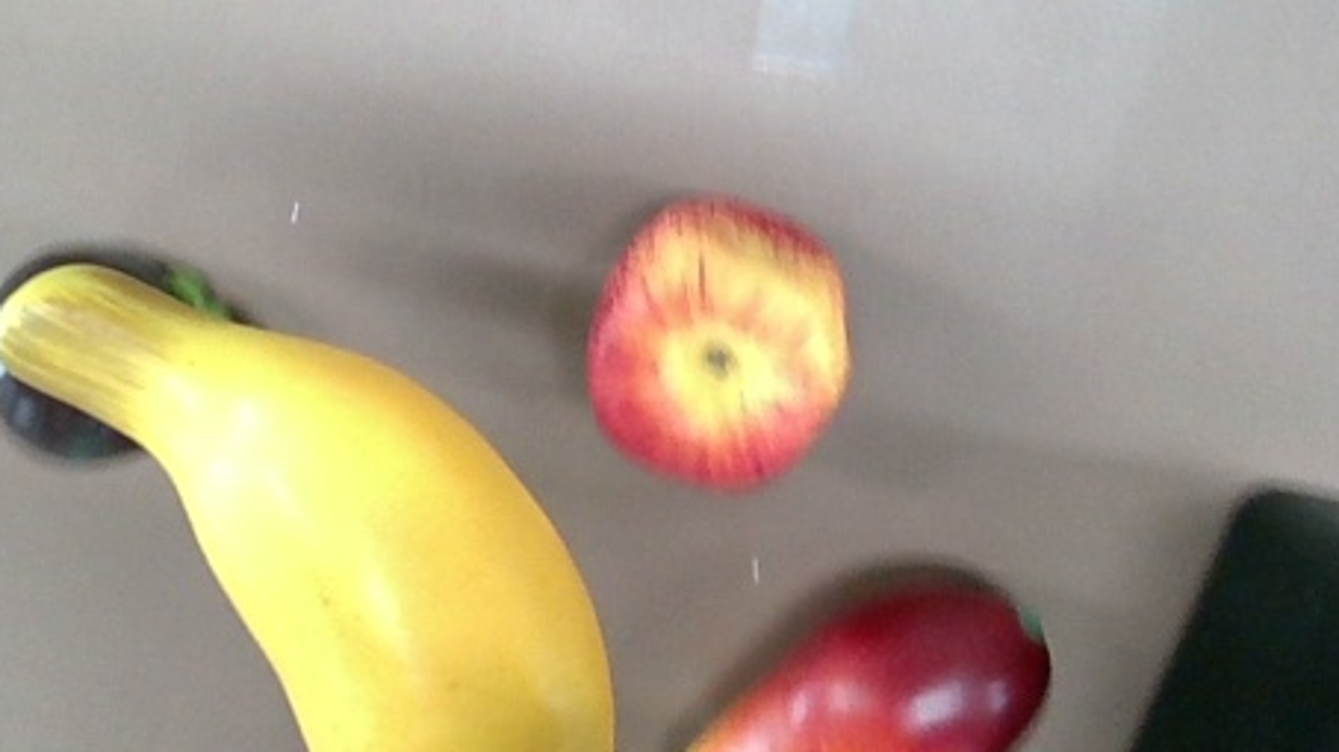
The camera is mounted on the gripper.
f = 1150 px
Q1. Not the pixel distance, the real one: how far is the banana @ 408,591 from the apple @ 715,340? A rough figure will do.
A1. 0.16 m.

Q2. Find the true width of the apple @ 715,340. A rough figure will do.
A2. 0.06 m.

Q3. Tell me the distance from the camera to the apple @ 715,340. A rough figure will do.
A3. 0.27 m.

